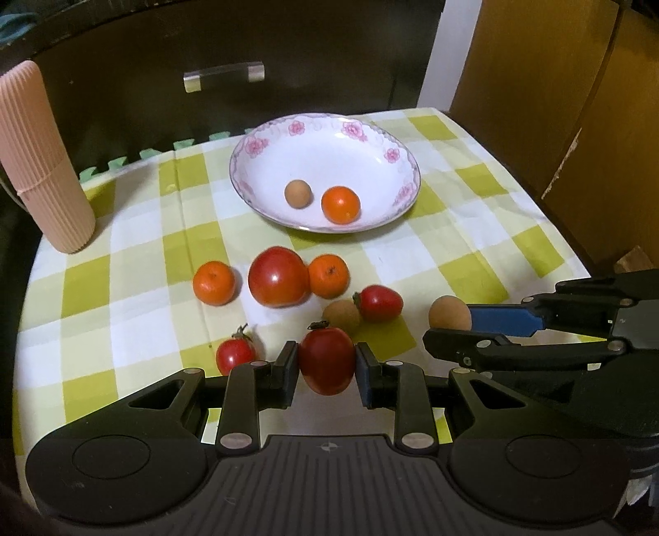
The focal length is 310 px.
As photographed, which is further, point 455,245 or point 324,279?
point 455,245

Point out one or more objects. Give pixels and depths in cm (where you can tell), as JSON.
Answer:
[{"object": "white flowered bowl", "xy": [396, 194], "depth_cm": 28.5}, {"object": "orange", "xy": [341, 204], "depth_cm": 24.7}, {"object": "big tomato", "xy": [278, 276], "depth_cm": 20.4}, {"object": "ribbed pink cylinder", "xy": [39, 161]}, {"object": "longan", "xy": [297, 193], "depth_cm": 25.9}, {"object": "red tomato", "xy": [326, 361], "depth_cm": 13.8}]

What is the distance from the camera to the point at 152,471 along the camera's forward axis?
1.80 inches

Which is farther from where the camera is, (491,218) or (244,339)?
(491,218)

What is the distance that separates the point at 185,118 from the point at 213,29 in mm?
116

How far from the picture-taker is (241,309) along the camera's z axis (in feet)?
0.734

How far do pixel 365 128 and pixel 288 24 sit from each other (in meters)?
0.155

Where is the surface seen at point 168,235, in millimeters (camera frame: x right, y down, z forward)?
(-145, -39, 251)

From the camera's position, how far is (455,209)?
0.305 metres

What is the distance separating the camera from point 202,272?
0.687 feet

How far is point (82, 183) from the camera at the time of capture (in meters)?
0.275

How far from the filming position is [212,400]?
0.285 feet

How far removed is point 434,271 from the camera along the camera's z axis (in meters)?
0.261

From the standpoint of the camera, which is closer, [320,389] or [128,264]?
[320,389]

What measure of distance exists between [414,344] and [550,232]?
243 mm

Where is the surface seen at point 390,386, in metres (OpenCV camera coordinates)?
(0.022, 0.037, 0.102)

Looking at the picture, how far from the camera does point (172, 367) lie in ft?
0.627

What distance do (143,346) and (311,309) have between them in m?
0.132
